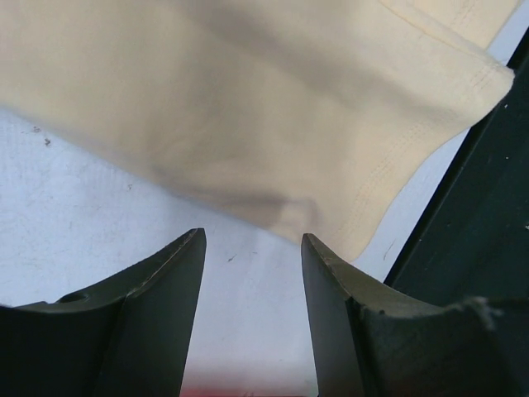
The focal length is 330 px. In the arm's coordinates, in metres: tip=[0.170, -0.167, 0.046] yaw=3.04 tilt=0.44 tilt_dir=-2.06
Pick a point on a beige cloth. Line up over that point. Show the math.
Beige cloth: pixel (289, 113)
Going straight down, the gripper lands at: (243, 204)
Gap right in the picture ≈ 0.024 m
Gap up in the picture ≈ 0.049 m
Picture right, in the arm's axes = (cos(yaw), sin(yaw)) = (cos(3.04), sin(3.04)) = (-0.995, 0.101)
Picture up, in the arm's axes = (-sin(yaw), cos(yaw)) = (-0.101, -0.995)
Move = gap right · picture right + gap up · picture up = 0.024 · (-0.995, 0.101) + 0.049 · (-0.101, -0.995) = (-0.029, -0.046) m
Goal = tip + move = (0.170, -0.167) + (-0.029, -0.046) = (0.141, -0.213) m
Distance to move = √((-0.029)² + (-0.046)²) = 0.054 m
Already lined up (within 0.02 m)? 0.054 ≥ 0.02, so no
